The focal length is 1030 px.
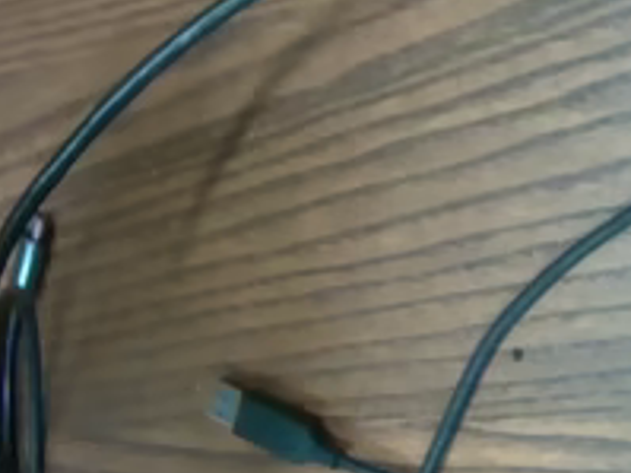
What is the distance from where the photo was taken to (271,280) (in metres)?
0.32

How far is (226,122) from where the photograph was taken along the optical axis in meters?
0.32

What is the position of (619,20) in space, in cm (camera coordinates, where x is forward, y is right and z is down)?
(24.4, 7.4, -5.3)

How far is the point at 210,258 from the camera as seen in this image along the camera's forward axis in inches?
12.90

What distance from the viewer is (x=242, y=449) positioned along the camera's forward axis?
1.085 feet

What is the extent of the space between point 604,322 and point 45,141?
7.75 inches

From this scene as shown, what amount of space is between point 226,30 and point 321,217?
0.06m

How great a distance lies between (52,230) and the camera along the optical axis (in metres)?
0.36

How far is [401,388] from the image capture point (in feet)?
0.96

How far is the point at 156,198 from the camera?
337 millimetres

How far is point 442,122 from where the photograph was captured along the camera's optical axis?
27.6 centimetres

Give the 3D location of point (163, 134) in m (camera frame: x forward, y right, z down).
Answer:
(0.333, -0.044, -0.030)

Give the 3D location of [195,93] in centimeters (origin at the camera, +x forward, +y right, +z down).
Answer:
(32.3, -3.3, -4.2)

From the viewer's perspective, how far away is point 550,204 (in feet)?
0.85
